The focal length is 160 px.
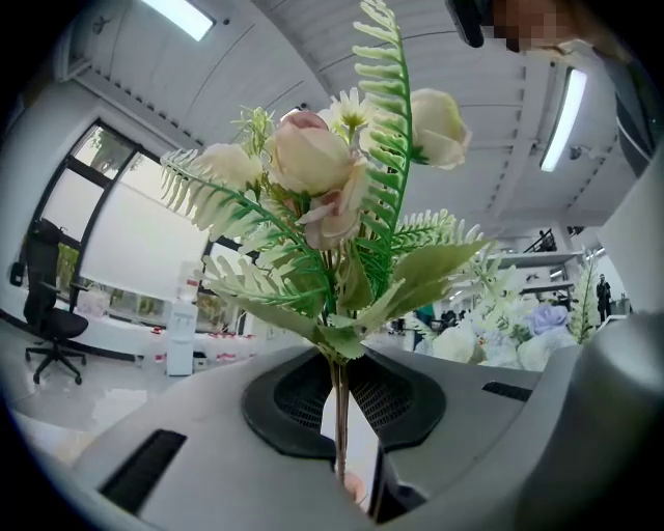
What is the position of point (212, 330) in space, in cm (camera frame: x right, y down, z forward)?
(-196.1, 104.6, 200.2)

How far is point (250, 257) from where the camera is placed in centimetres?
271.6

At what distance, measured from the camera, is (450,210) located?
2.325 m

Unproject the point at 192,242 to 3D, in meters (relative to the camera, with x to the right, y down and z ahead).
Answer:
(-2.145, -0.336, 1.855)

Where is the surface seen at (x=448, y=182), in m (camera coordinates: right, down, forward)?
(1.630, -1.197, 1.828)

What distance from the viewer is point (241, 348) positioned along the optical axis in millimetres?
1942

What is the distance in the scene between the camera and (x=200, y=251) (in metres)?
1.954

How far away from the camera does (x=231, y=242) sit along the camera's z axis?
2.413 metres

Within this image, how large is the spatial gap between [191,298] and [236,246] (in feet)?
4.200

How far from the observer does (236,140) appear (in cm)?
152.5

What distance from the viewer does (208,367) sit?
1429mm

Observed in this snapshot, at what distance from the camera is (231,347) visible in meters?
1.829

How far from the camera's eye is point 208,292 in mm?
2036
